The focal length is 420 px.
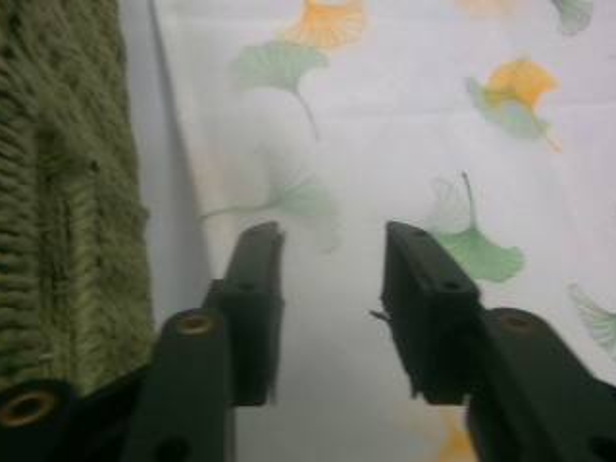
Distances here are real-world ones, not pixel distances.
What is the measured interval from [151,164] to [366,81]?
0.116 m

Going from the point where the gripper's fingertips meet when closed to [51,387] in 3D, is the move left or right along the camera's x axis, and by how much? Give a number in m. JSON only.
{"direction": "left", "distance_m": 0.042}

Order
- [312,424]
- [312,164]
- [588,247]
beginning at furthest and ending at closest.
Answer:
1. [588,247]
2. [312,164]
3. [312,424]

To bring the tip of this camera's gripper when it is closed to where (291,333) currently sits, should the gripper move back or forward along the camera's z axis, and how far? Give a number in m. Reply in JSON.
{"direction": "forward", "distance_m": 0.061}

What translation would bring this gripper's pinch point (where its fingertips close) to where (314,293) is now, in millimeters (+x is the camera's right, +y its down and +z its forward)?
(-3, 19, 67)

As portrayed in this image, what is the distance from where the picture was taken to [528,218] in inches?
8.65

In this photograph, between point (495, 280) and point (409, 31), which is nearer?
point (495, 280)

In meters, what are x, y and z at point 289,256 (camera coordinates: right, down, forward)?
(-0.008, 0.011, 0.183)

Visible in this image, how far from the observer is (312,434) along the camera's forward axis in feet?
0.546

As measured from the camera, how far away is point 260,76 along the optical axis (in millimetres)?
203

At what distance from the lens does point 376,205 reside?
200mm

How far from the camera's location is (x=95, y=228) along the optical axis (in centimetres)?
11.9

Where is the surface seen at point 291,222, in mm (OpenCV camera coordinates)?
(-7, -4, 187)

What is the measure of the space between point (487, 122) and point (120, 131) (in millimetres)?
186

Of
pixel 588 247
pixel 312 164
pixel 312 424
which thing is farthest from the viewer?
pixel 588 247

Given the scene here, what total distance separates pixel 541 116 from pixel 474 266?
0.344 ft

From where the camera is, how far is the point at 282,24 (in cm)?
21.3

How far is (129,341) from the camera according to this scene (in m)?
0.134

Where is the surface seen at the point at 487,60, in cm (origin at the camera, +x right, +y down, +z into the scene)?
(10.3, -9.8, 24.2)

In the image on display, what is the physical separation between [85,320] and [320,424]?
0.339ft

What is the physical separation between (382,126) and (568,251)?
0.118 metres

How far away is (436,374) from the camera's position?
0.258 ft

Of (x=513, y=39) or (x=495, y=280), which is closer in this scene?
(x=495, y=280)

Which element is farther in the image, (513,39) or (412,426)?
(513,39)

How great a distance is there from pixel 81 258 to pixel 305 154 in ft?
0.375

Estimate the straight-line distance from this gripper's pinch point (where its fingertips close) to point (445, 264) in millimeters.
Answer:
36

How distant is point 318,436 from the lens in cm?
16.7
